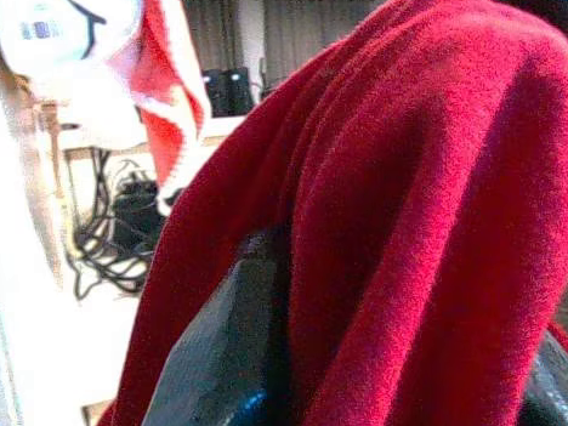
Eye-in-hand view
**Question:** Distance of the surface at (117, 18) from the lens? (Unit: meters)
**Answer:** about 0.415 meters

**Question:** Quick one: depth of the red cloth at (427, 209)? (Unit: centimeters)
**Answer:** about 5.4 centimeters

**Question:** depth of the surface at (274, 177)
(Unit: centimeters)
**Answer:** about 9.8 centimeters

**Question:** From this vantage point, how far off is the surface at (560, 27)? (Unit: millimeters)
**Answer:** about 66 millimeters

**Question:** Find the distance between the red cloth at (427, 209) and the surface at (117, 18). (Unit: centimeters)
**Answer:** about 42.5 centimeters

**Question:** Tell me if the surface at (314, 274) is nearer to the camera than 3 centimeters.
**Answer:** no

